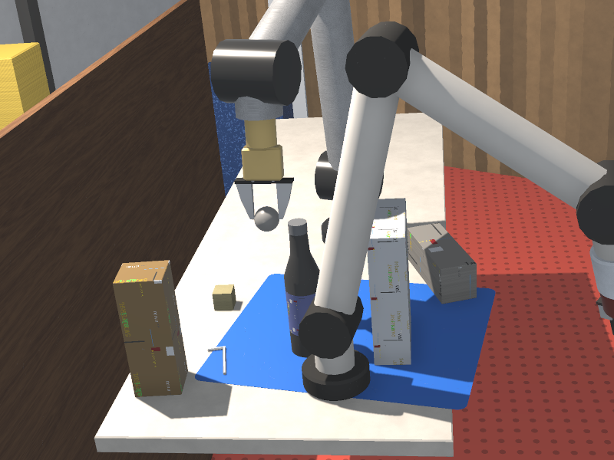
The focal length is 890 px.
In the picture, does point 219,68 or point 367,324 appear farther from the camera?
point 367,324

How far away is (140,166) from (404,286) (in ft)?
2.943

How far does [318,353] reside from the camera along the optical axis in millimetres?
1320

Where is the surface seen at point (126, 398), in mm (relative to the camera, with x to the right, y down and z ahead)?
(-285, 265, 1398)

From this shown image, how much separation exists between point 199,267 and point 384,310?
54.5 centimetres

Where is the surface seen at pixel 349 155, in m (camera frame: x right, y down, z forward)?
(0.057, -0.100, 1.190)

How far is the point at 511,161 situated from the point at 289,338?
0.569m

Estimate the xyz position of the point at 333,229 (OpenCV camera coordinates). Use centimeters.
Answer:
(3.7, -0.1, 124.8)

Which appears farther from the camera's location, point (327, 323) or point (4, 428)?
point (4, 428)

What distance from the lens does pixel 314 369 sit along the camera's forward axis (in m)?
1.362

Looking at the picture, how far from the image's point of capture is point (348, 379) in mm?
1331

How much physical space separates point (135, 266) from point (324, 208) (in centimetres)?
74.3

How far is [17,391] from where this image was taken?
4.691 feet

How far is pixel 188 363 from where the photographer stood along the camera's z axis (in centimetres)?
147.5

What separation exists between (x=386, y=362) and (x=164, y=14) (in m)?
1.251

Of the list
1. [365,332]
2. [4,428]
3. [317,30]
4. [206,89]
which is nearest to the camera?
[4,428]

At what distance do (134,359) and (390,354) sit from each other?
0.400m

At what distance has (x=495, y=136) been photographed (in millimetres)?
1103

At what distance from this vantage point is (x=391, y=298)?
136.8 centimetres

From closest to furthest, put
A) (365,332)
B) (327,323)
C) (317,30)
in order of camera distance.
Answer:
(327,323), (365,332), (317,30)

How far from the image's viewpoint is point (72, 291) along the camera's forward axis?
1.652 m

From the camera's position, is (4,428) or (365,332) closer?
(4,428)

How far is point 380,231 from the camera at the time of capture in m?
1.347
